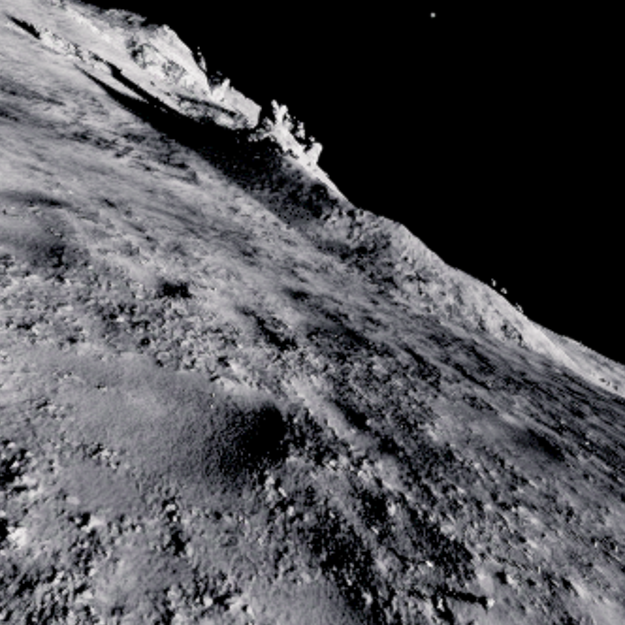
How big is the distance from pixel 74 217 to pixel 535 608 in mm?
5270

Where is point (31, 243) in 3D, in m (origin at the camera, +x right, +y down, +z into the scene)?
(-2.26, -0.57, 4.78)

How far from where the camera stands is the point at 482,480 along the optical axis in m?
4.66

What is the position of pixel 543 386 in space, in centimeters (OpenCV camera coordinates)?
(434, 132, 1166)

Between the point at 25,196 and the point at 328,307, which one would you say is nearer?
the point at 25,196

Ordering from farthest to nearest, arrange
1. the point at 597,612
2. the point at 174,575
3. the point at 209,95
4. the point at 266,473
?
1. the point at 209,95
2. the point at 597,612
3. the point at 266,473
4. the point at 174,575

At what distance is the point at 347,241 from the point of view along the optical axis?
83.3 ft

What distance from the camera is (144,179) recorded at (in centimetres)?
1623

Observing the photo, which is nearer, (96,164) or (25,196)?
(25,196)

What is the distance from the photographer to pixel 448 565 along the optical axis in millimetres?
3241

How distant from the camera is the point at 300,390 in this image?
4.73 meters

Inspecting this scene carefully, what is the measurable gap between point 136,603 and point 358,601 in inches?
37.4

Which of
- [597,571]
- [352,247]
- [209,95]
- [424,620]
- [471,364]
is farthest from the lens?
[209,95]

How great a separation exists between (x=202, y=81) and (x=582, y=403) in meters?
51.0

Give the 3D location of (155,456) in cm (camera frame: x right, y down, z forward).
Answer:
(-73, 64, 287)

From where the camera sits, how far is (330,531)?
9.76 ft

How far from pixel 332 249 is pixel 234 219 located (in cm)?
633

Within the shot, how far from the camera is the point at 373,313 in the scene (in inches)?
452

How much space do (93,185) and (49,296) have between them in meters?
6.51

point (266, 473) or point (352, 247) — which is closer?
point (266, 473)

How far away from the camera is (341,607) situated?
2.52 metres

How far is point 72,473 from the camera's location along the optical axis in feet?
8.19

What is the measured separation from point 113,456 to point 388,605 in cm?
132
